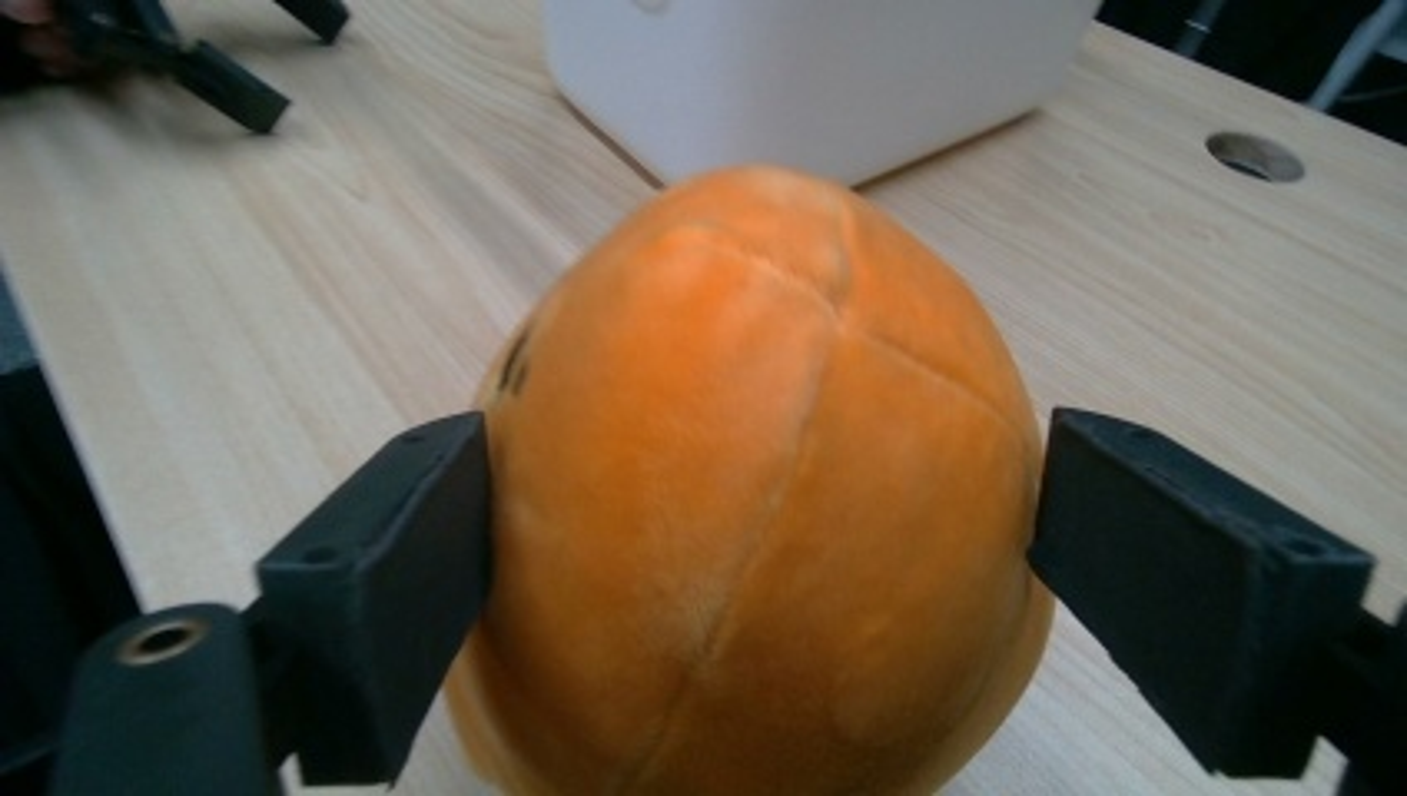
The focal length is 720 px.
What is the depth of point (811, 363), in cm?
8.1
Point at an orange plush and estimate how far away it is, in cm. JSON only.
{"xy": [764, 625], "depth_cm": 7.9}
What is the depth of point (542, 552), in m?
0.086
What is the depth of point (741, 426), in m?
0.080
